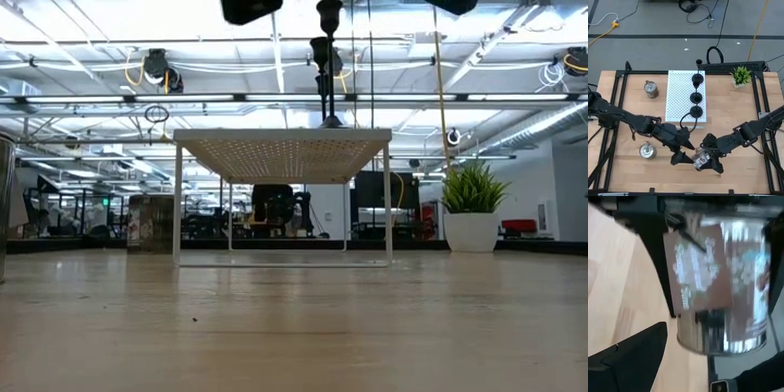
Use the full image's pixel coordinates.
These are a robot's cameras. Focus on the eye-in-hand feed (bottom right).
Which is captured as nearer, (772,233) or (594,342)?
(772,233)

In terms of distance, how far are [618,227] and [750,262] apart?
1.262ft

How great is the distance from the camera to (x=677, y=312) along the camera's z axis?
0.111 m

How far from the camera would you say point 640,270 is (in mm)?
391

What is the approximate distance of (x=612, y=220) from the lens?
421mm

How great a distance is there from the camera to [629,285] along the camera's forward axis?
360mm

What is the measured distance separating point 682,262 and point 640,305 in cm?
25.9

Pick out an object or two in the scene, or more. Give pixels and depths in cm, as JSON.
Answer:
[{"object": "holder", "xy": [725, 290], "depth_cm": 10.9}]

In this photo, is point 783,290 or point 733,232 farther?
point 783,290

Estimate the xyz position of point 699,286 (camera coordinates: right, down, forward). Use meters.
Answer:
(0.008, -0.004, 0.108)

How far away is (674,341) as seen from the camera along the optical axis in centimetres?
34.8

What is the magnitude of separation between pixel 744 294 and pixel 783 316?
2.653 m

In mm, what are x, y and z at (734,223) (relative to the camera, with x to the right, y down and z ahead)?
(30, -44, 106)

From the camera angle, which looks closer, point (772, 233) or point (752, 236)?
point (752, 236)

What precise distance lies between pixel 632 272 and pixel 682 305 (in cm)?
29.5

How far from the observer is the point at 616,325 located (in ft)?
1.011

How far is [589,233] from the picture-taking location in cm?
37.2

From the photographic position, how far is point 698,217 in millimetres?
106
